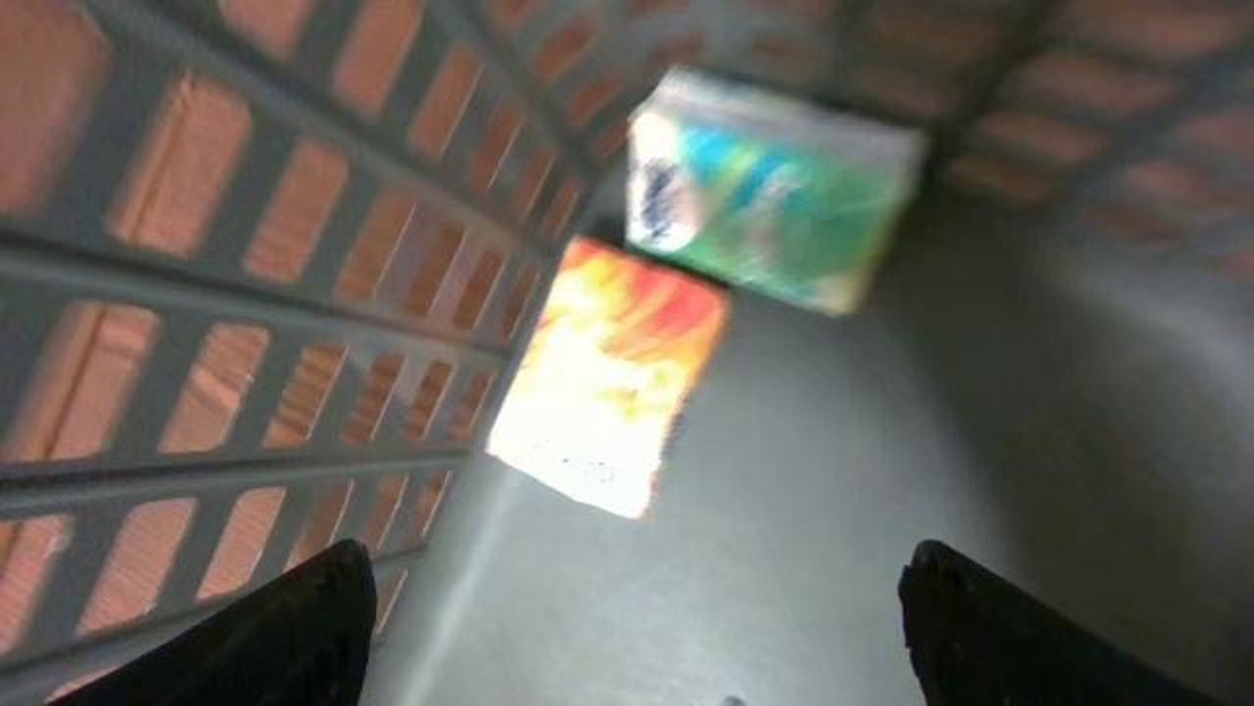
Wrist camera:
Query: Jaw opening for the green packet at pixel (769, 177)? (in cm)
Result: About 7.4 cm.
